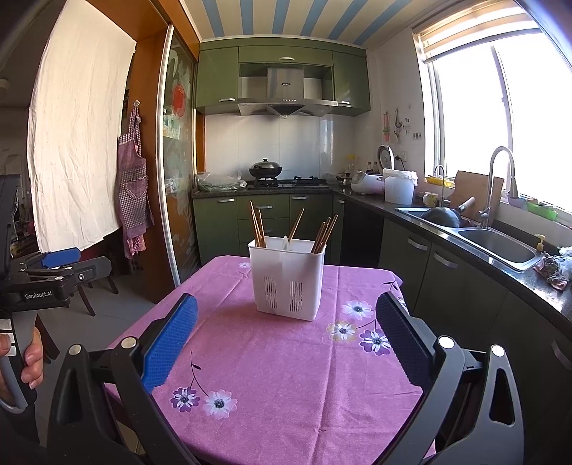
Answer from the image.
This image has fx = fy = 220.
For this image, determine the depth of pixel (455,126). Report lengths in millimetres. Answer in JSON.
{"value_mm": 1088}
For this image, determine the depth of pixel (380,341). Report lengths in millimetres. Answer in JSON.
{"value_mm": 358}
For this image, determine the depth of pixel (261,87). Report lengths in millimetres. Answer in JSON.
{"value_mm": 2031}
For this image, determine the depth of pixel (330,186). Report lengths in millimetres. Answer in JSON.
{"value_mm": 2080}
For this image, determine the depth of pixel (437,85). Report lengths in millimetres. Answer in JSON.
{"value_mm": 1112}
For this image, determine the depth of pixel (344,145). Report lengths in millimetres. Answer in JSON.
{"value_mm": 2356}
